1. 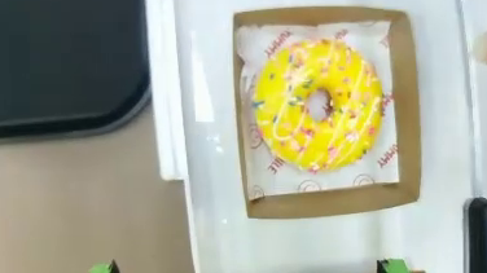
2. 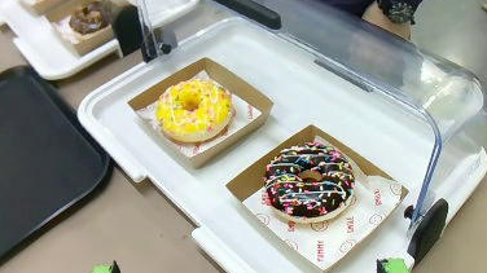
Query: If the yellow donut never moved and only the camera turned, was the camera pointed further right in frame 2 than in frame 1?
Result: yes
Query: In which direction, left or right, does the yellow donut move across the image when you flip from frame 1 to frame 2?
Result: left
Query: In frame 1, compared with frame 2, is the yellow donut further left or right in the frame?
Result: right
